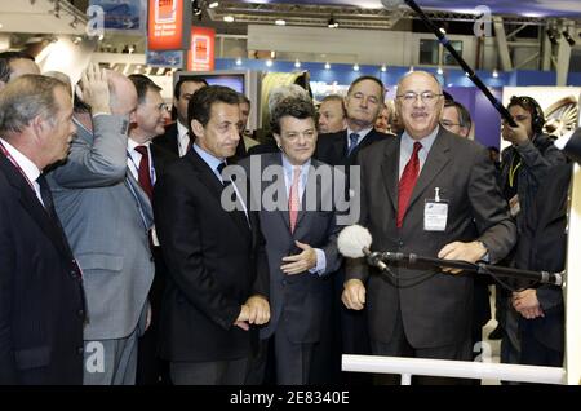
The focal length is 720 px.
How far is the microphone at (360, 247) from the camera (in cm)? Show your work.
Opposite edges: (337, 247), (387, 265)
Actual size across the line of sight ≈ 15.3 cm
Size in the image = √((387 − 337)² + (265 − 247)²) = 53 px
Depth = focal length × actual size / size in the image = 720 × 15.3 / 53 = 207.8 cm
